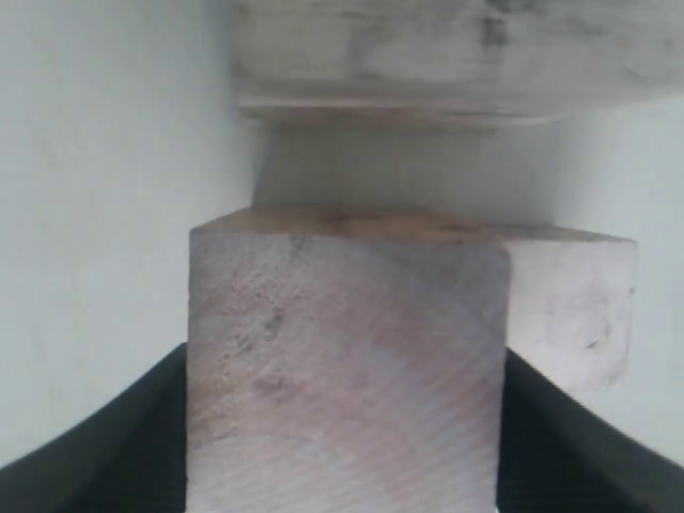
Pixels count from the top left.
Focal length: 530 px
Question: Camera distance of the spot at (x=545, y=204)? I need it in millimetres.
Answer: 170 millimetres

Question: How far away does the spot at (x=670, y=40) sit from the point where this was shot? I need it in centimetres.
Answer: 8.1 centimetres

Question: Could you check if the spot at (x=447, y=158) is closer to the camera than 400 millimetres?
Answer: Yes

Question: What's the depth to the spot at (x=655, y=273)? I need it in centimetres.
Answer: 17.8 centimetres

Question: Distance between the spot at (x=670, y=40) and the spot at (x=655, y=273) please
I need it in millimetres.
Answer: 120 millimetres

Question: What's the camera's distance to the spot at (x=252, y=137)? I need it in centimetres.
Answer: 15.6 centimetres

